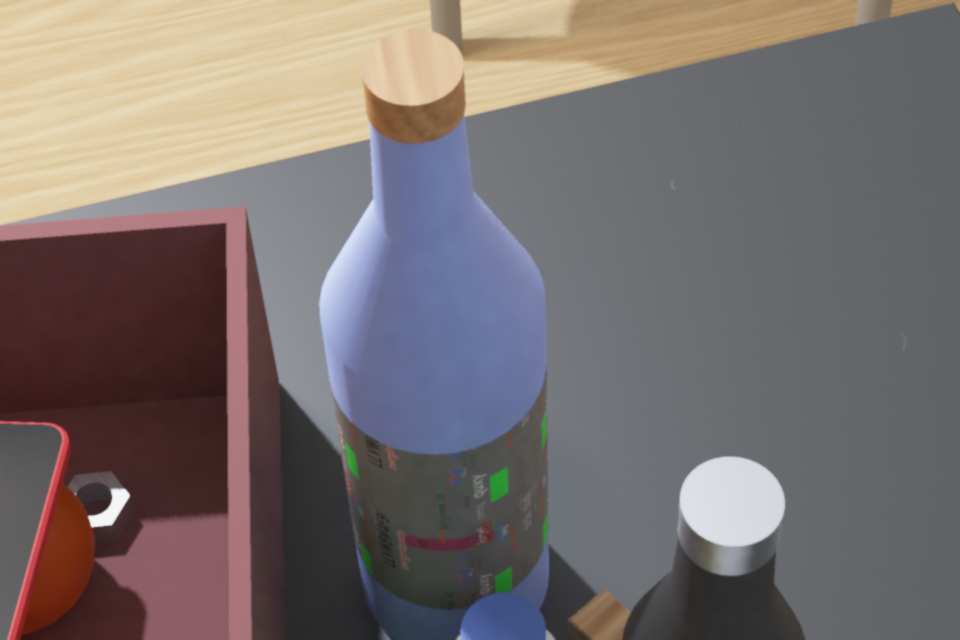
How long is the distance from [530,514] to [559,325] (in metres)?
0.167

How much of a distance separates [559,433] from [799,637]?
240 mm

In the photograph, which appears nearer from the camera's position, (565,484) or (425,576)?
(425,576)

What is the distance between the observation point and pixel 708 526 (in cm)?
60.9

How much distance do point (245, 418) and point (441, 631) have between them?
0.124 metres

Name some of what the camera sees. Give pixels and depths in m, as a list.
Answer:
- nut (108, 491): 0.880 m

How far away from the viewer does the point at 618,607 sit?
832 millimetres

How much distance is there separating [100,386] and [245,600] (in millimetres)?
208

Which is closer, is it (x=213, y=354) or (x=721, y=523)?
(x=721, y=523)

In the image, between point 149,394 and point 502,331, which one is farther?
point 149,394

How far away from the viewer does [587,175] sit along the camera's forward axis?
0.988 meters

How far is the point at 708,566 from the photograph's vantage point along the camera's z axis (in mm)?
618

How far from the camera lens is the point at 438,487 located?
0.740 meters

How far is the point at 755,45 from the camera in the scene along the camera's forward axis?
196.9cm

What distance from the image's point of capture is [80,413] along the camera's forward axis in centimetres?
91.4

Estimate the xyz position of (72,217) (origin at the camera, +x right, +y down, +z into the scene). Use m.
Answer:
(-0.188, -0.047, 0.983)

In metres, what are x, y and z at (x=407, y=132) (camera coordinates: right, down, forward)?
(-0.021, -0.055, 0.624)

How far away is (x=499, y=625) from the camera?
0.749m
